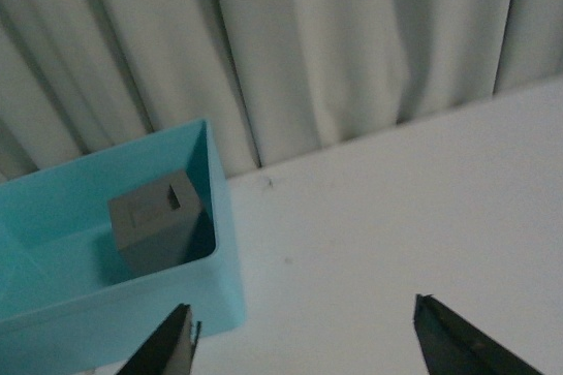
[request] Which way to the gray cube at (161, 222) from the tool tip, left or right?
[reply] left
[request] Depth reading at the gray cube at (161, 222)? No need to be exact. Spell it out.
[reply] three hundred ninety millimetres
